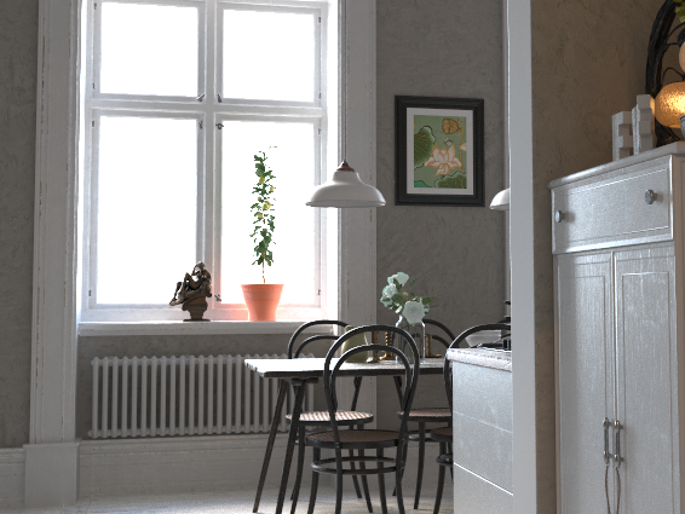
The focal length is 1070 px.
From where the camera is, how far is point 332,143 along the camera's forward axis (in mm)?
6068

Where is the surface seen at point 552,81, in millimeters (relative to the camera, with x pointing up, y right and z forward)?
(423, 506, 2543)

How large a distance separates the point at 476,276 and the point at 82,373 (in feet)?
7.16

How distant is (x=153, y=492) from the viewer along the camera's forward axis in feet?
19.2

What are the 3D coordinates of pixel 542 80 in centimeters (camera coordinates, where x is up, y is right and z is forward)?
(43, 48, 254)

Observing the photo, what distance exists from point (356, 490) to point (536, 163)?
11.1 feet

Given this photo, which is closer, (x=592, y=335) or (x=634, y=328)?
(x=634, y=328)

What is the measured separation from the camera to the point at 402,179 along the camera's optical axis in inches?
233

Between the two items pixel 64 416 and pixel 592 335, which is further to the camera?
pixel 64 416

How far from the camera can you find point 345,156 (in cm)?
587

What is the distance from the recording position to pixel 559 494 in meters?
2.47

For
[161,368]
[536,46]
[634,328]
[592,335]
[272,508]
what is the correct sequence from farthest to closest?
[161,368], [272,508], [536,46], [592,335], [634,328]

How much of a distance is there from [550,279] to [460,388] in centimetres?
90

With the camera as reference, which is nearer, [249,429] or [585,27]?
[585,27]

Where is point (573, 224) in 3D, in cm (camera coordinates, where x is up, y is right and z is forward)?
(7, 52, 238)

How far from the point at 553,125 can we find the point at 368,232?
336 cm

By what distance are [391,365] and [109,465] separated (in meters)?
1.91

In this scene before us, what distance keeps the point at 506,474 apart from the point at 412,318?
1853 millimetres

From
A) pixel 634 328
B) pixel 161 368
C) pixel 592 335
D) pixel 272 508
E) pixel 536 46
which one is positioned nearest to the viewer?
pixel 634 328

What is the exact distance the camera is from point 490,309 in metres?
6.00

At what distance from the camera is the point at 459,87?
6.02 m

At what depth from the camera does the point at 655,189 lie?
197 cm

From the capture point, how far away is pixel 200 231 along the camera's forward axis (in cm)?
614
